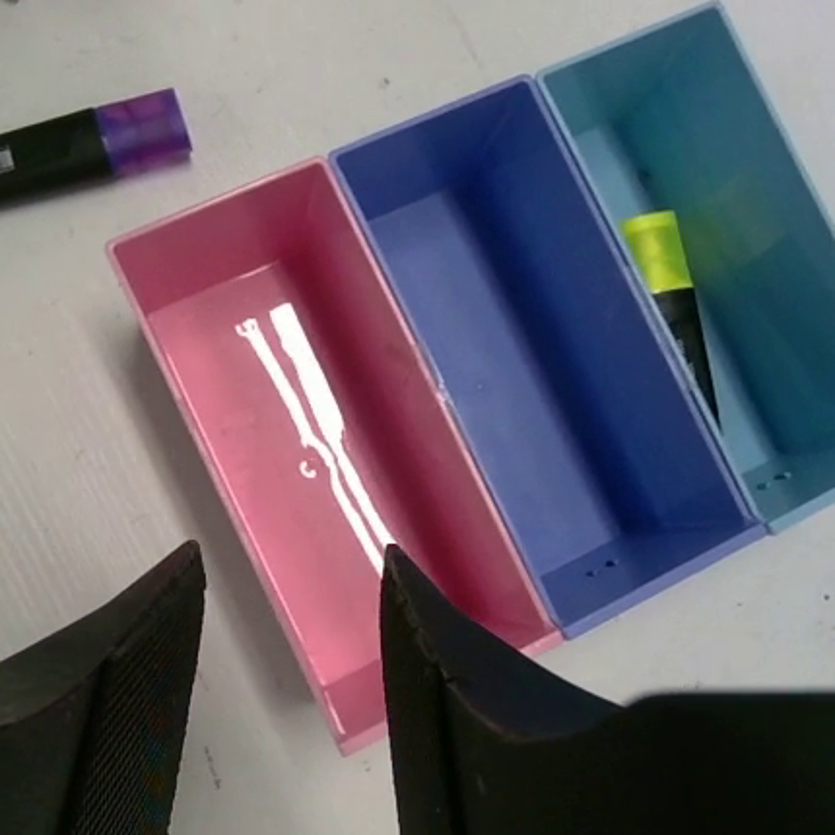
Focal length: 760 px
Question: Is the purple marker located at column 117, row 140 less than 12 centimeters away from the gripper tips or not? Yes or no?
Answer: no

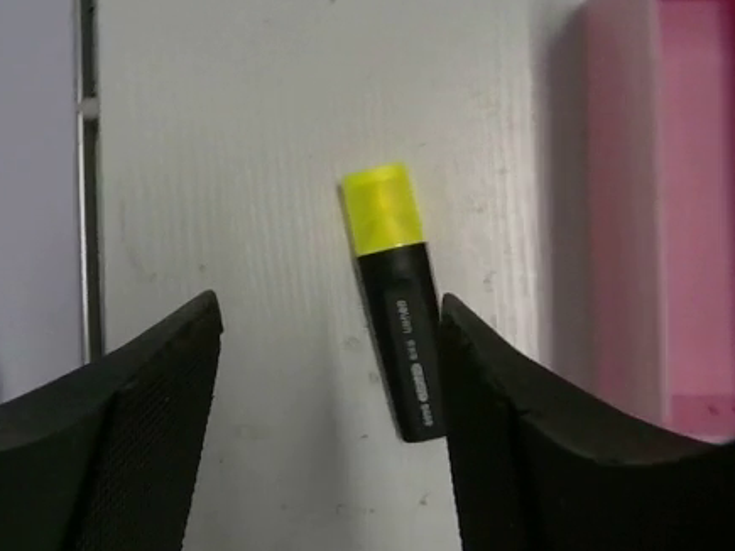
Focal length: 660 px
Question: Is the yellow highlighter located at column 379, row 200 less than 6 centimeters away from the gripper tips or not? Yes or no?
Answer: no

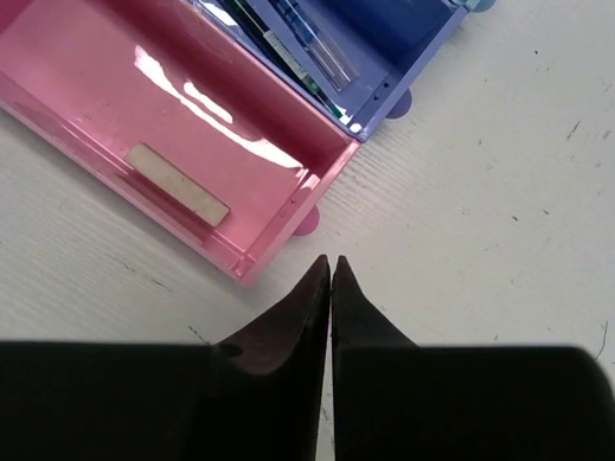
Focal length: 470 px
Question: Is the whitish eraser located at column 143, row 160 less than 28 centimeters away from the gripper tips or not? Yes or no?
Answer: yes

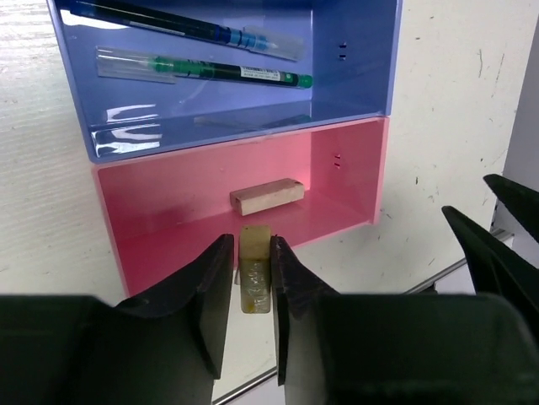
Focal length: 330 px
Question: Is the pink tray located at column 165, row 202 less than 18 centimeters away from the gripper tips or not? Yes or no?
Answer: yes

